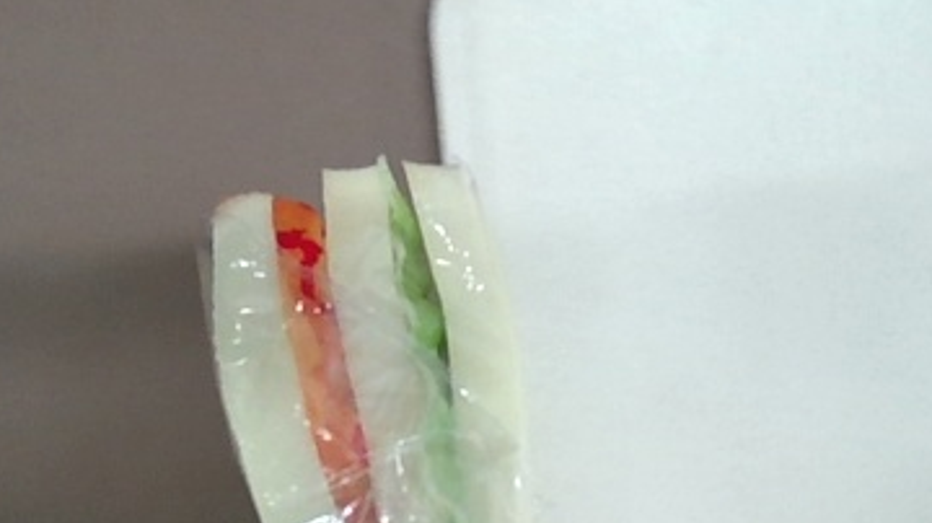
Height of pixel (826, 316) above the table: 0mm
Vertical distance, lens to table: 343mm
